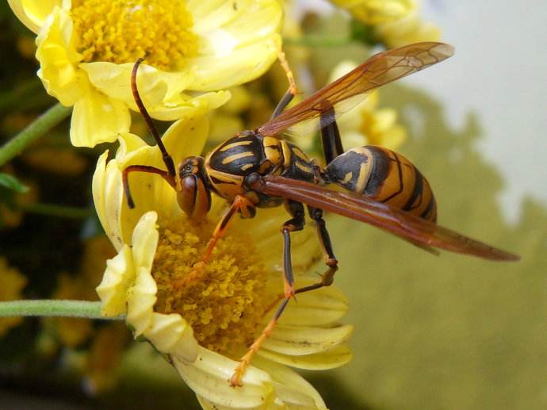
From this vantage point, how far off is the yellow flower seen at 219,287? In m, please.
0.073 m.

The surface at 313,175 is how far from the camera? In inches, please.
3.0 in.

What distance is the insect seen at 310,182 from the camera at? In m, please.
0.076 m.

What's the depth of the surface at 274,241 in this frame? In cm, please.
7.9 cm.

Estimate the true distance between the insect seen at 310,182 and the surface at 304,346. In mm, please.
11 mm.

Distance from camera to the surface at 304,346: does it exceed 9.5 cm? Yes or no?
No.

